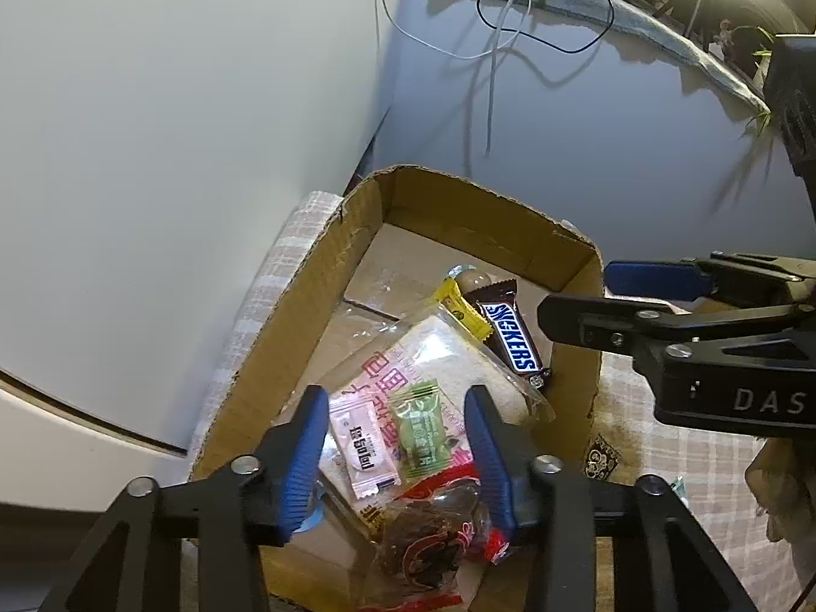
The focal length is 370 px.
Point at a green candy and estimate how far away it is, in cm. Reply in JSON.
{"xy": [421, 429], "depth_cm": 16.3}
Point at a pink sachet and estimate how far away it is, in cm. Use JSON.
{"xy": [365, 443], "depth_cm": 15.8}
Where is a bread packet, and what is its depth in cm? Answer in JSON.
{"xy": [452, 356], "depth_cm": 18.6}
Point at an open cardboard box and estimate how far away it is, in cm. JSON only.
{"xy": [463, 196], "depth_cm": 24.6}
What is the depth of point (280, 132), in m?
0.237
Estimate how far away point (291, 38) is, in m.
0.189
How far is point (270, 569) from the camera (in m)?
0.135
